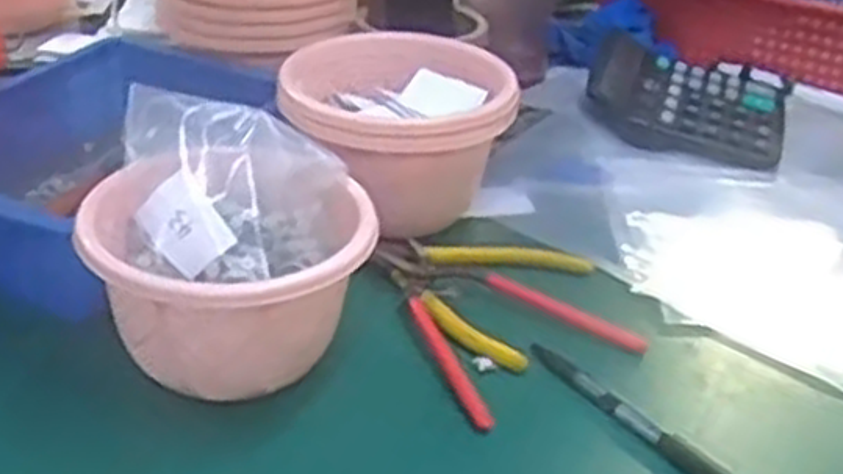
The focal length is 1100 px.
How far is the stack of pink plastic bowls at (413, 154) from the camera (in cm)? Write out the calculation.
Edges: (276, 102), (520, 102)
Real size ≈ 16.1 cm
Size in pixels = 520 - 276 = 244 px
Distance from the camera = focal length * real size / size in pixels = 1100 * 16.1 / 244 = 72.6 cm
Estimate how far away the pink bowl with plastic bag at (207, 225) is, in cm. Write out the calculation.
Edges: (275, 117), (157, 384)
Real size ≈ 15.3 cm
Size in pixels = sqrt((275 - 157)^2 + (384 - 117)^2) = 292 px
Distance from the camera = focal length * real size / size in pixels = 1100 * 15.3 / 292 = 57.6 cm
